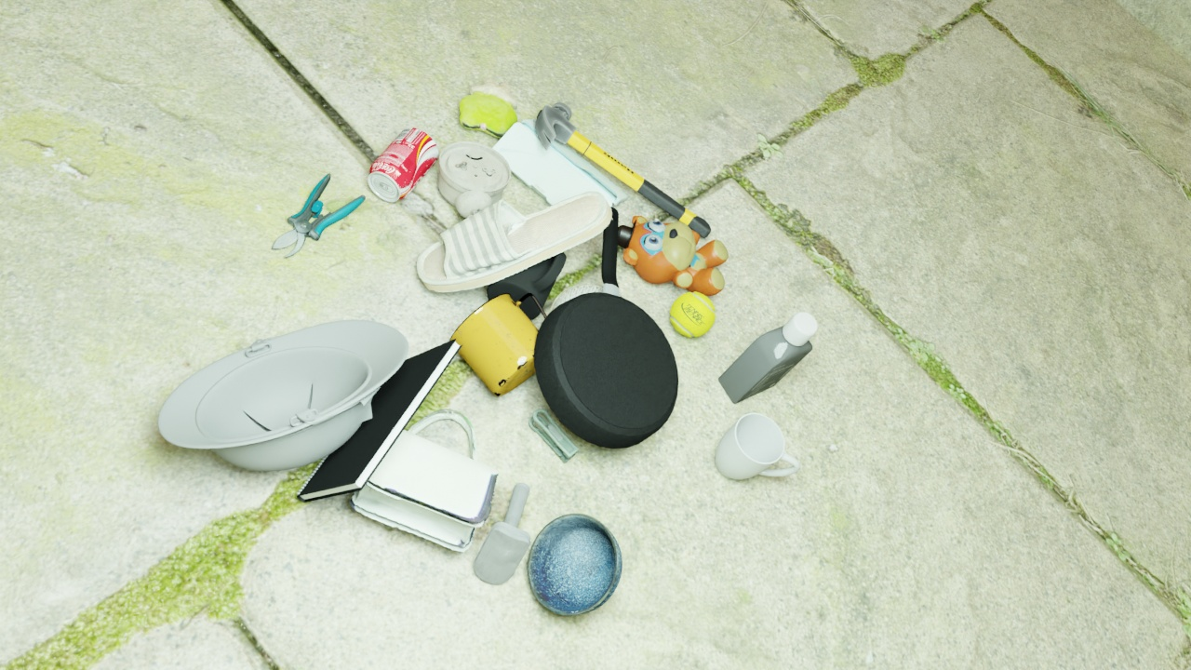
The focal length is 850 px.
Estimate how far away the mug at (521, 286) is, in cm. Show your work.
Edge pixels: (487, 294), (566, 259)
Physical size ~ 11.7 cm
Size in the image = sqrt((566 - 487)**2 + (294 - 259)**2) = 86 px
Distance from the camera = focal length * physical size / size in the image = 850 * 11.7 / 86 = 115.6 cm
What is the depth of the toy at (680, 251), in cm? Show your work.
Edge pixels: (618, 237), (726, 260)
Physical size ~ 16.3 cm
Size in the image = sqrt((726 - 618)**2 + (260 - 237)**2) = 110 px
Distance from the camera = focal length * physical size / size in the image = 850 * 16.3 / 110 = 126.0 cm
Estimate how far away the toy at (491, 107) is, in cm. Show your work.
Edge pixels: (458, 113), (517, 113)
Physical size ~ 9.1 cm
Size in the image = 517 - 458 = 59 px
Distance from the camera = focal length * physical size / size in the image = 850 * 9.1 / 59 = 131.1 cm
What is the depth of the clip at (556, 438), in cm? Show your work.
Edge pixels: (533, 412), (573, 456)
Physical size ~ 7.6 cm
Size in the image = sqrt((573 - 533)**2 + (456 - 412)**2) = 59 px
Distance from the camera = focal length * physical size / size in the image = 850 * 7.6 / 59 = 109.5 cm
